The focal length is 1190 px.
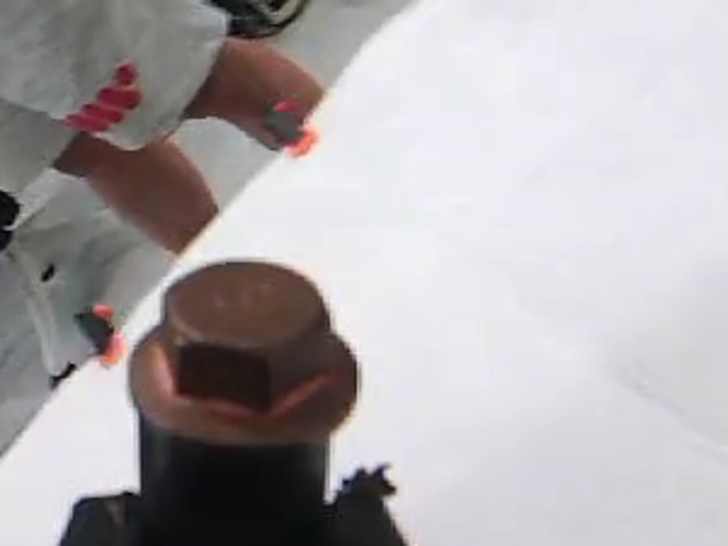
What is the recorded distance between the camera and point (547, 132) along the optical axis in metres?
0.55

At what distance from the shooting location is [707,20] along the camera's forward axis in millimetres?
528

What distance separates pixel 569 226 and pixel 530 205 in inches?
1.10

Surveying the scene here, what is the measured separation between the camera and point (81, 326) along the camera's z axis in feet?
2.36

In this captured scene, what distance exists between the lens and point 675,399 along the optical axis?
430 mm

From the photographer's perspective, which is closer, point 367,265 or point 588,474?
point 588,474

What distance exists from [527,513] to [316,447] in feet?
1.16

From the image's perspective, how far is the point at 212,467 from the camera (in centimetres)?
9.8

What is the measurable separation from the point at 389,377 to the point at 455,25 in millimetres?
219

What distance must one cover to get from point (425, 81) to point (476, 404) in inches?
8.51

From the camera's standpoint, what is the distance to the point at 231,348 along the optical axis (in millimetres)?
95

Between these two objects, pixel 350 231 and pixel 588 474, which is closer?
pixel 588 474

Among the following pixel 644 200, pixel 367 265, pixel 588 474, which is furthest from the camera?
pixel 367 265

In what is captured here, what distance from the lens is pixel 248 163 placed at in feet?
7.26

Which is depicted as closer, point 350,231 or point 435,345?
point 435,345

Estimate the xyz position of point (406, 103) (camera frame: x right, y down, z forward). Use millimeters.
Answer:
(22, -90, 637)

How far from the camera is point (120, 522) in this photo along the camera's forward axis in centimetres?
10.8

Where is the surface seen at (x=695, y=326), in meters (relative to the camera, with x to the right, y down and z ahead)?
(0.116, 0.018, 0.443)

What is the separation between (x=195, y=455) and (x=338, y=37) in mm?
2235

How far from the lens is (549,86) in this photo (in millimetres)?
570

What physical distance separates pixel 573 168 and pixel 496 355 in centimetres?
9.3

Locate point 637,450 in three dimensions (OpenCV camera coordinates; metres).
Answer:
(0.092, 0.060, 0.428)

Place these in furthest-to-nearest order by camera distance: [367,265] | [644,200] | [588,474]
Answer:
[367,265] > [644,200] > [588,474]
